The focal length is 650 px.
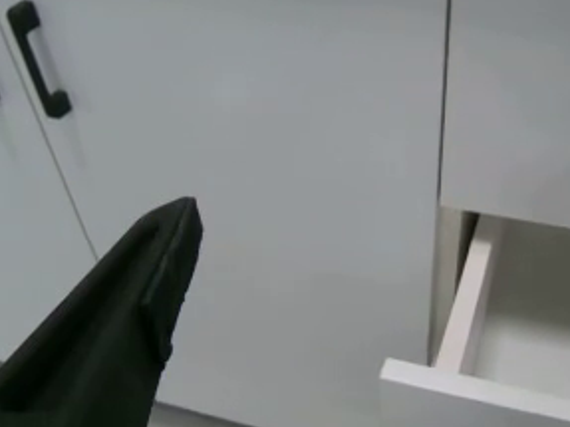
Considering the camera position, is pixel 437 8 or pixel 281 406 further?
pixel 281 406

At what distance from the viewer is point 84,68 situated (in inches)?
23.90

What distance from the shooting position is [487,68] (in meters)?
0.455

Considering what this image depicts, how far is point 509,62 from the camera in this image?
17.54 inches

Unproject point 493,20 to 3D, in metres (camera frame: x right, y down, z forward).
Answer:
(0.142, -0.132, 0.434)

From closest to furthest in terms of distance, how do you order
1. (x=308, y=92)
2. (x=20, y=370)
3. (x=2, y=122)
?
(x=20, y=370) → (x=308, y=92) → (x=2, y=122)

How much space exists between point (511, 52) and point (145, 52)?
0.298m

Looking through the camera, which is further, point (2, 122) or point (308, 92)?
point (2, 122)

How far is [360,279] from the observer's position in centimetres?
62.7

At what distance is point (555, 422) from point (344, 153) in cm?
27.4

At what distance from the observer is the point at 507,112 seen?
0.468 m

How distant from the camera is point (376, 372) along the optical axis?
0.698 meters

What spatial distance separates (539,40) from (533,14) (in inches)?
0.74

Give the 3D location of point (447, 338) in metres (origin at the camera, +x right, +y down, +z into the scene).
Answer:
(0.126, 0.097, 0.486)

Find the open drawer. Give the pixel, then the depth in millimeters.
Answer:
[567, 368], 601 millimeters

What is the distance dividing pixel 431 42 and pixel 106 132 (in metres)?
0.326

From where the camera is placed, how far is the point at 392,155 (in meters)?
0.530

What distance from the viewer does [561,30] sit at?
1.371 feet
